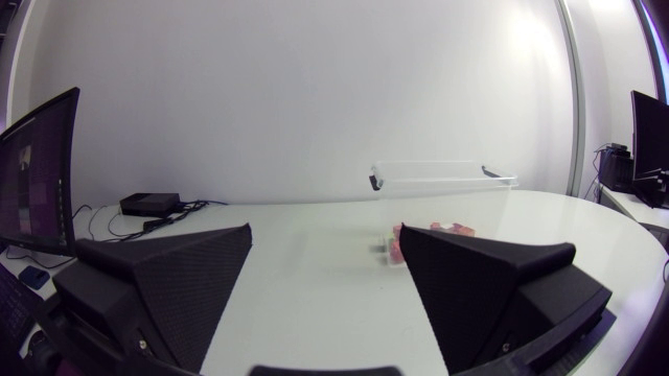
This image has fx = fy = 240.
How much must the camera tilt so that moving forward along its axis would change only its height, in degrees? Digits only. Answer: 74
